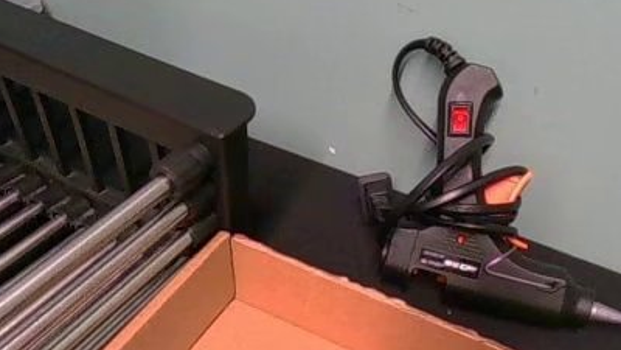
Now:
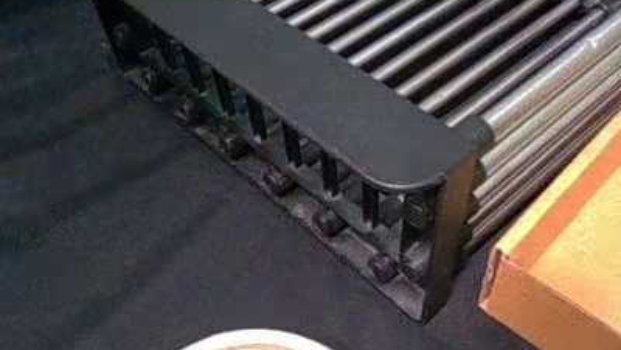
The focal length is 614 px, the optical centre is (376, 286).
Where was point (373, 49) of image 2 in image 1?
out of view
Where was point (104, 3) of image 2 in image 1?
out of view
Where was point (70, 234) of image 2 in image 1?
out of view
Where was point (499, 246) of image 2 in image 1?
out of view
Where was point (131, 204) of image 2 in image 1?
out of view
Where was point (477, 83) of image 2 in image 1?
out of view
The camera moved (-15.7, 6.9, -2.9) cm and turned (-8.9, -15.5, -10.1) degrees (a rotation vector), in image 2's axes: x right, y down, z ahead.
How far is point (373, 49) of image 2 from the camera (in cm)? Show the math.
Match in image 1: out of view, so can't triangulate
Depth by eye ≈ 31.4 cm
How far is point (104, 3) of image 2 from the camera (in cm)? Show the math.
Match in image 1: out of view, so can't triangulate
Depth by eye ≈ 29.3 cm
